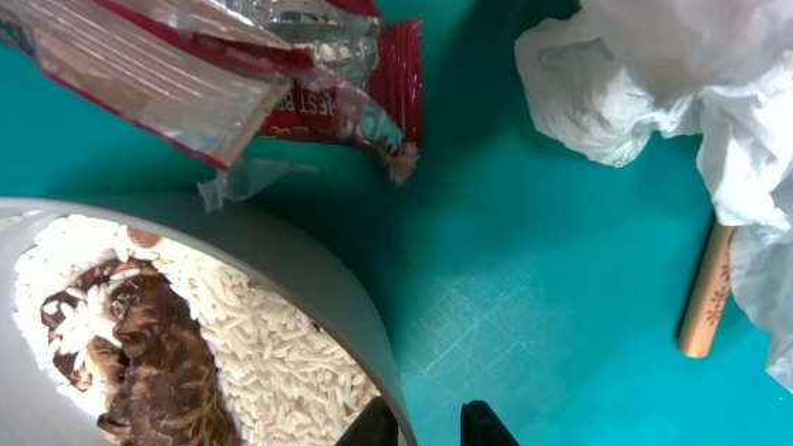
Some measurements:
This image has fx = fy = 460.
[request] What left-right and up-down translation of the end effector aligns it with the wooden chopstick, leaving depth alone?
[reply] 0.072m right, 0.014m up
[request] The crumpled white paper napkin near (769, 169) sideways from the fingers: how far?
[reply] 0.063m right
[request] Which vertical adjustment, up or down in the camera picture, aims the jaws straight at the crumpled white paper napkin?
[reply] up
[request] Where's the teal tray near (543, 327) relative to the claw, left or right?
[reply] right
[request] Please tell me the depth of the wooden chopstick as seen from the camera.
[reply] 0.116m
